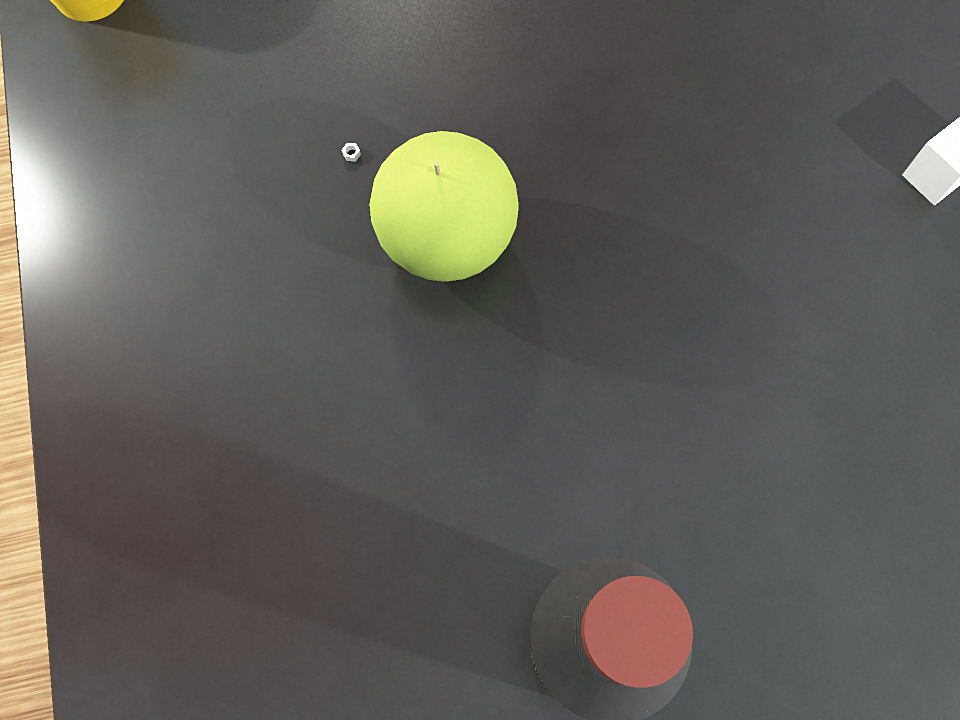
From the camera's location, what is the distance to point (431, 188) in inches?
18.99

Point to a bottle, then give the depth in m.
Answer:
(615, 638), 0.262 m

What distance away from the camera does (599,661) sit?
0.260 meters

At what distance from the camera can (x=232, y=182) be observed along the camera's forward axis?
1.883 feet

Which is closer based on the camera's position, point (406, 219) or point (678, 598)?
point (678, 598)

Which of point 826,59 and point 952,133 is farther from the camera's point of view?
point 826,59

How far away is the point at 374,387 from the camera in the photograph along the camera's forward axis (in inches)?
20.85

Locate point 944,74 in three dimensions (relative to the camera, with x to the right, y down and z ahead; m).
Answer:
(0.282, -0.173, 0.572)

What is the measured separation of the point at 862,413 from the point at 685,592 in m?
0.138

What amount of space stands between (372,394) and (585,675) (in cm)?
25.0

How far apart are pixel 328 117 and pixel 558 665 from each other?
15.05 inches

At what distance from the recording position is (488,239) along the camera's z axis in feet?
1.623

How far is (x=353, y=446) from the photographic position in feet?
1.706

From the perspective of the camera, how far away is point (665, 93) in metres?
0.578

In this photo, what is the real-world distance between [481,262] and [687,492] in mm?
165

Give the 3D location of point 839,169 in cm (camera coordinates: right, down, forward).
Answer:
(21.2, -11.2, 55.6)

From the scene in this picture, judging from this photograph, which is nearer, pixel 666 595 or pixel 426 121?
pixel 666 595

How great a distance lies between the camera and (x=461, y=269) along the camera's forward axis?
0.503m
